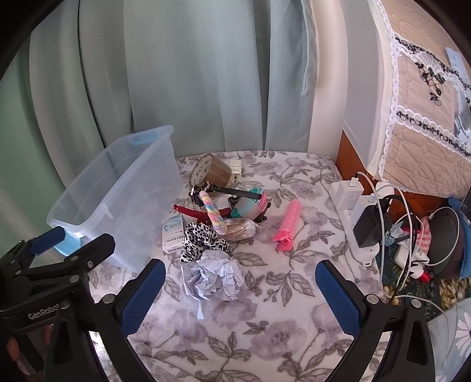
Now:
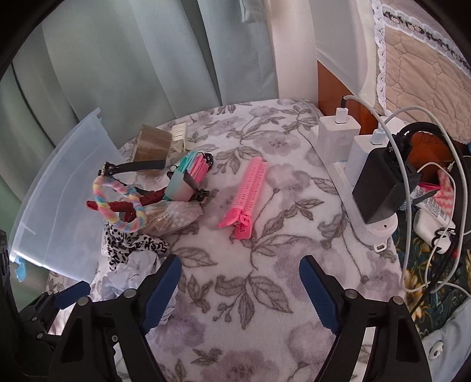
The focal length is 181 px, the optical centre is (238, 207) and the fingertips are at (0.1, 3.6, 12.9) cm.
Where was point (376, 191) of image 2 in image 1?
[366, 227]
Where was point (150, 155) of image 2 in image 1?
[215, 181]
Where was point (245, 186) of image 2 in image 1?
[289, 217]
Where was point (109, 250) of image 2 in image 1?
[186, 246]
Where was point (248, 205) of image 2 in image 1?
[290, 230]
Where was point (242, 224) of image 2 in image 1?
[286, 240]
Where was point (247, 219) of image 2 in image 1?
[290, 238]
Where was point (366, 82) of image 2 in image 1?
[373, 159]
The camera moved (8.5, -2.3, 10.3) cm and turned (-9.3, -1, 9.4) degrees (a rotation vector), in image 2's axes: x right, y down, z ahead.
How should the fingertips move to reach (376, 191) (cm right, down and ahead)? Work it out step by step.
In image 1: (366, 227)
Lens distortion: too large to triangulate
Estimated depth ≈ 11.6 cm
Right of the camera ≈ 11.2 cm
Down from the camera ≈ -1.3 cm
Offset = (right, down, depth) − fingertips = (11.2, -1.3, 11.6) − (0.1, 3.6, 12.9) = (11.1, -4.9, -1.3) cm
Is that point where the fingertips would close? no
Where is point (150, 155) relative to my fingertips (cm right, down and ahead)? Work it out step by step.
In image 1: (215, 181)
Lens distortion: too large to triangulate
Estimated depth ≈ 25.3 cm
Right of the camera ≈ -13.9 cm
Down from the camera ≈ -8.1 cm
Offset = (right, down, depth) − fingertips = (-13.9, -8.1, 25.3) − (0.1, 3.6, 12.9) = (-14.0, -11.7, 12.4) cm
Is that point where the fingertips would close? no
